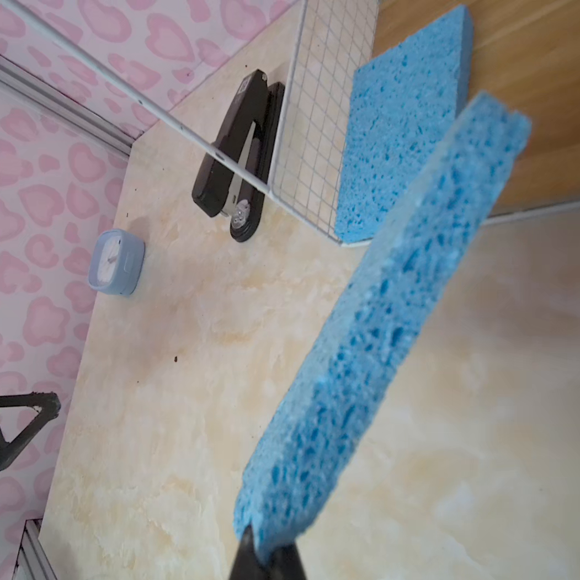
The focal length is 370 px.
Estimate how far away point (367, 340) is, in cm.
8.3
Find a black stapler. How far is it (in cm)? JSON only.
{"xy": [224, 194], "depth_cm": 34.4}
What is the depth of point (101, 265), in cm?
58.3
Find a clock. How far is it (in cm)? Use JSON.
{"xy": [118, 254], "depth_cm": 53.6}
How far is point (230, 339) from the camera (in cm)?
35.9
